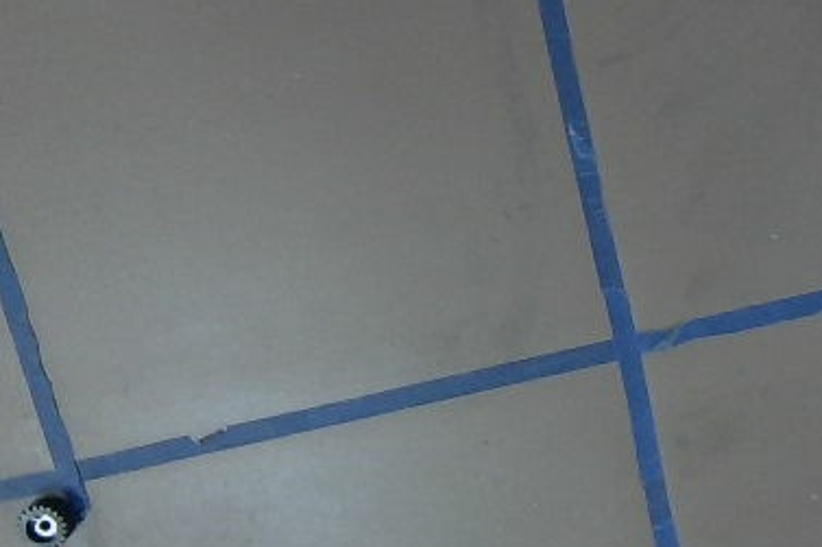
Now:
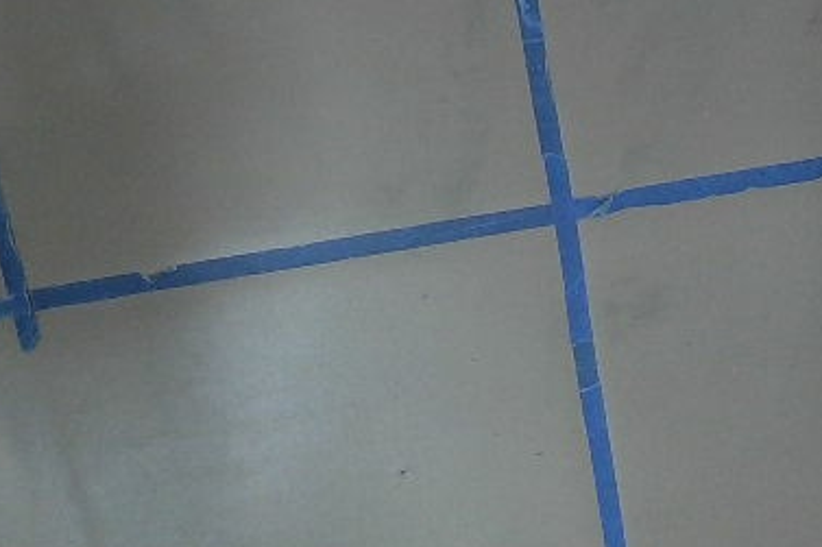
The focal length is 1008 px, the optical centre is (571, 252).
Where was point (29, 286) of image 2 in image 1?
[76, 457]
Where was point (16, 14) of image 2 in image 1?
[45, 181]
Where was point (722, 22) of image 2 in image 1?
[786, 141]
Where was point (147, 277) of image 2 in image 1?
[197, 441]
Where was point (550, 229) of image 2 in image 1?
[613, 366]
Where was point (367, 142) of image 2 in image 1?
[417, 289]
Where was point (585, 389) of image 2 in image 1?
[658, 526]
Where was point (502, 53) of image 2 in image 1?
[554, 188]
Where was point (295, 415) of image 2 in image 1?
out of view
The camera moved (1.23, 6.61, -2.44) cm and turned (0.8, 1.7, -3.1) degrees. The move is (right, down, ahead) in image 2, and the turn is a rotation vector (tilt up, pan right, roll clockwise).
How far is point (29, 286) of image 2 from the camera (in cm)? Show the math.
Same point in image 1: (76, 457)
Lens distortion: small
With the camera's turn undone = (76, 457) rotated by (-0.8, -1.7, 3.1) degrees = (26, 447)
Shift in y = 447 − 286 = 161 px
Pixels from centre = 447 − 252 = 195 px
Depth = (focal length × move down − pixels from centre × move ahead) ÷ shift = (1008 × 6.61 − 195 × (-2.44)) ÷ 161 = (6662.88 − (-475.8)) ÷ 161 = 7138.68 ÷ 161 = 44.3 cm
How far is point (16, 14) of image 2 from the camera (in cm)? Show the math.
Same point in image 1: (45, 181)
Lens distortion: small
With the camera's turn undone = (45, 181) rotated by (-0.8, -1.7, 3.1) degrees = (11, 165)
Shift in y = 165 − 14 = 151 px
Pixels from centre = 165 − 252 = -87 px
Depth = (focal length × move down − pixels from centre × move ahead) ÷ shift = (1008 × 6.61 − (-87) × (-2.44)) ÷ 151 = (6662.88 − 212.28) ÷ 151 = 6450.6 ÷ 151 = 42.7 cm
